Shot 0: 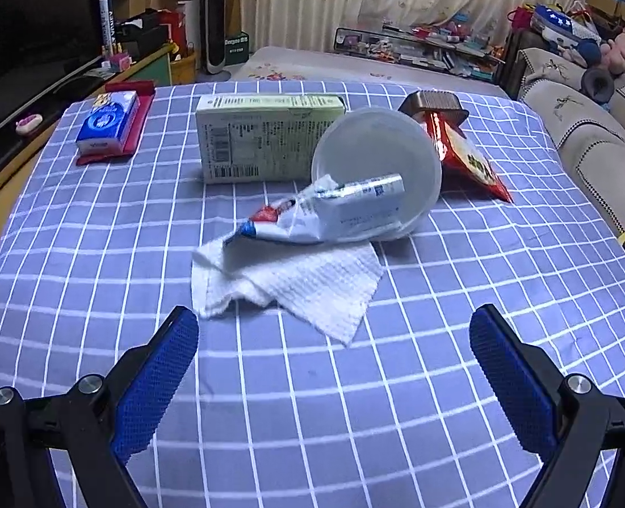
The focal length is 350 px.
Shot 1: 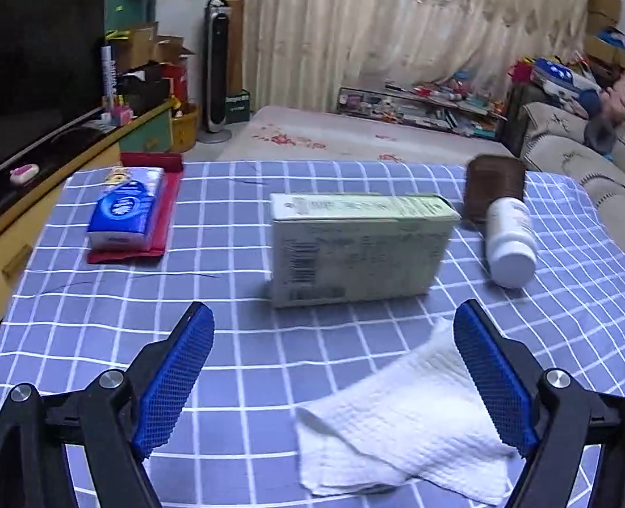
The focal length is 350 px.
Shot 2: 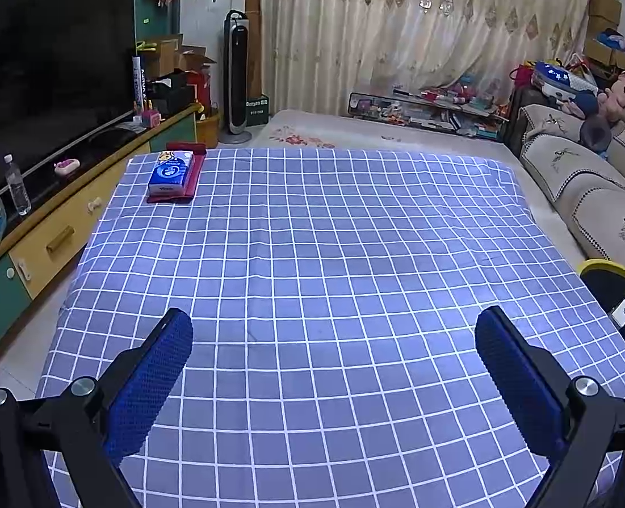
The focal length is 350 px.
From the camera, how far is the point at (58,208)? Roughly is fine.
Roughly 109 cm
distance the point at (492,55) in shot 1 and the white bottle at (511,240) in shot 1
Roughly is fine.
Roughly 276 cm
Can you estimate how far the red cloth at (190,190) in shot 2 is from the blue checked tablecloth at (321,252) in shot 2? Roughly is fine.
Roughly 22 cm
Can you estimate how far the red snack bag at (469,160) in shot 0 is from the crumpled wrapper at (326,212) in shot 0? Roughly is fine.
Roughly 16 cm
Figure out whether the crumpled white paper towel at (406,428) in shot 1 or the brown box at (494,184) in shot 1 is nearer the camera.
The crumpled white paper towel
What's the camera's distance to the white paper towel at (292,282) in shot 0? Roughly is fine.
Roughly 22 cm
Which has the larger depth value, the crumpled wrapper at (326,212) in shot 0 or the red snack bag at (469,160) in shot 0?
The red snack bag
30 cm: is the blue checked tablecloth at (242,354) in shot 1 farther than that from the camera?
No
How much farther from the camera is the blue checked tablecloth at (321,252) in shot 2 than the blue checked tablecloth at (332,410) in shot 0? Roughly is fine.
21 cm
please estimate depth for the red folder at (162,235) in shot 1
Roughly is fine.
Roughly 27 cm
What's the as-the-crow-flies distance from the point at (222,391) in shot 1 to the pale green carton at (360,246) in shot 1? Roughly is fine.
Roughly 12 cm
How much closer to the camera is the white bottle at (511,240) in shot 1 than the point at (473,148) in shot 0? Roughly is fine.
6 cm
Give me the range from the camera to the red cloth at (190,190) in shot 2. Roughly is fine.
Roughly 47 cm
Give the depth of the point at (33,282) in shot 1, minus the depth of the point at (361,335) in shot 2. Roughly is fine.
-9 cm
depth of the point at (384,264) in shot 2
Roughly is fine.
Roughly 38 cm
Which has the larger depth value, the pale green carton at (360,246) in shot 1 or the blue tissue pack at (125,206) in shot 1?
The blue tissue pack
